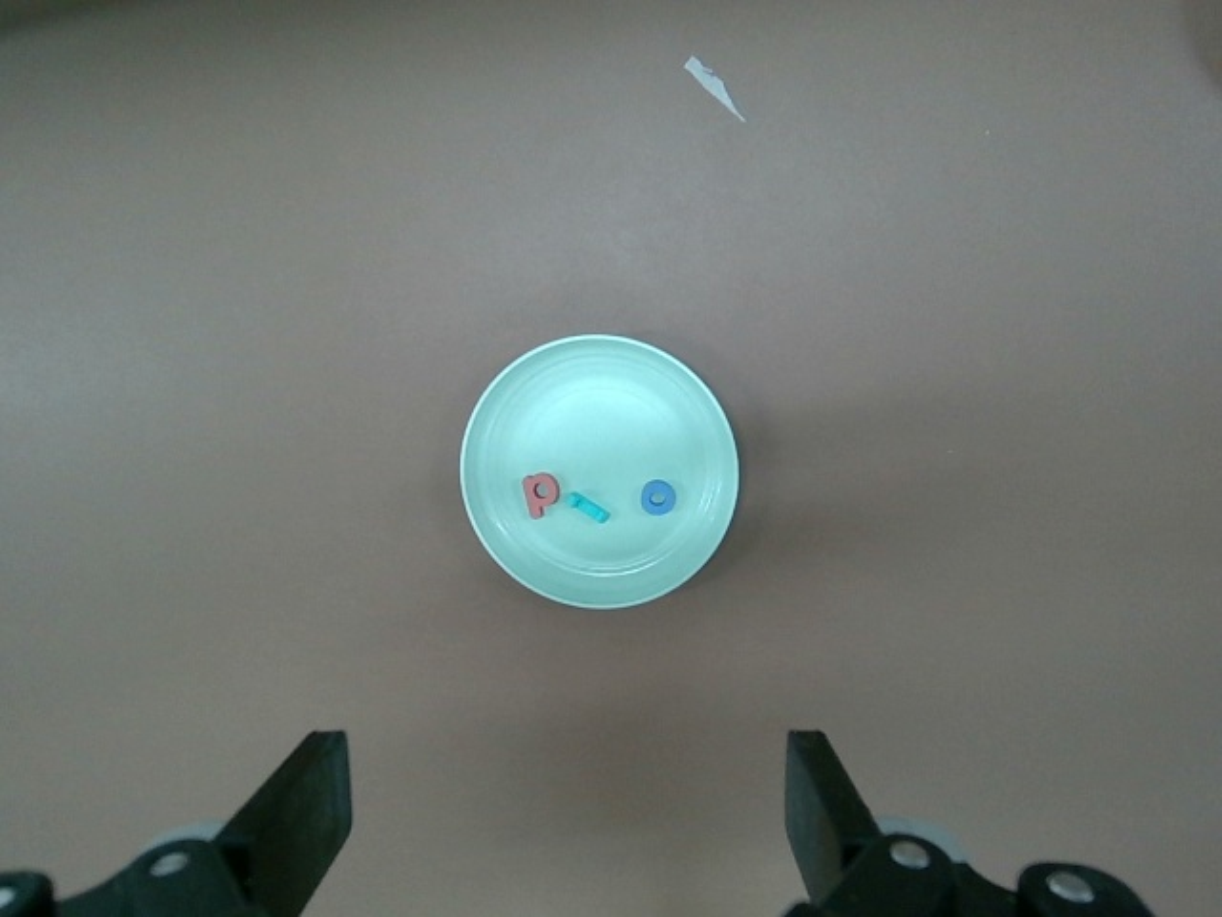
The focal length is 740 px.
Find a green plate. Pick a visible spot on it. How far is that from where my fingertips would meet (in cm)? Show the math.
Where the fingertips would meet: at (570, 746), depth ≈ 16.4 cm
Green plate: at (600, 411), depth ≈ 53.5 cm
Ahead = object depth - fingertip depth = 53.5 - 16.4 = 37.1 cm
Right of the fingertips ≈ -0.2 cm
Down from the fingertips ≈ -10.2 cm
Straight-line distance = sqrt(ahead^2 + right^2 + down^2) = sqrt(37.1^2 + (-0.2)^2 + (-10.2)^2) = 38.5 cm
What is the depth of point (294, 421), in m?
0.56
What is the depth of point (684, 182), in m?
0.50
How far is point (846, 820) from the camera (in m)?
0.12
